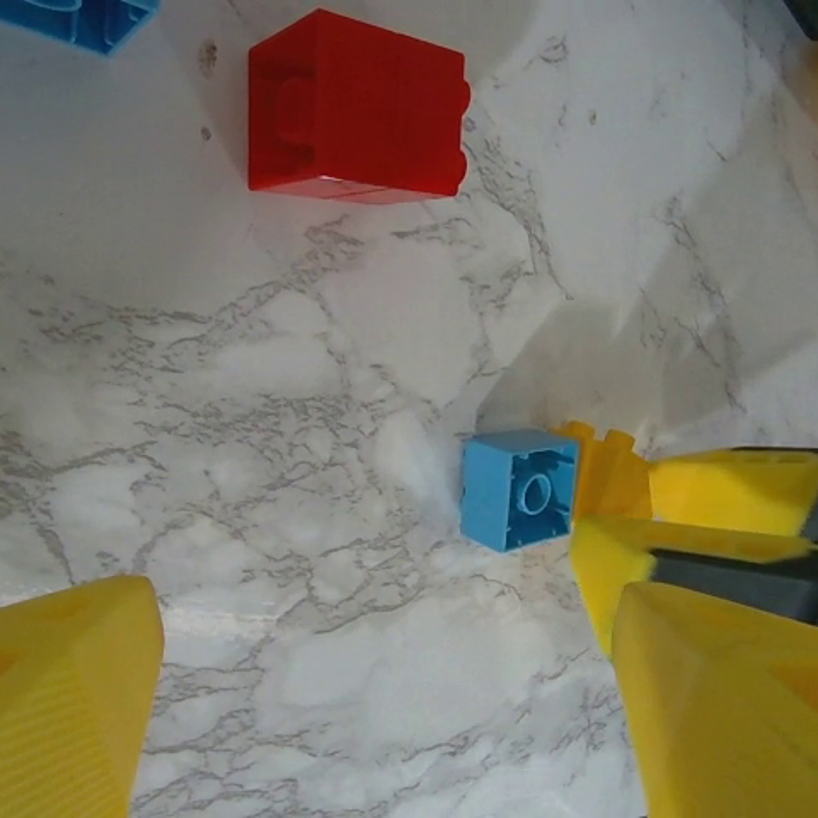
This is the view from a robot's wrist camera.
> What planar nudge makes the fingers point straight at the red brick at <355, 108>?
A) left: 0.8 cm, then up: 5.9 cm
B) left: 0.8 cm, then down: 5.9 cm
A)
> Distance from the jaw tips to the red brick at <355, 108> along the approach axis?
A) 3.9 cm
B) 7.9 cm
C) 32.1 cm
D) 15.9 cm
B)
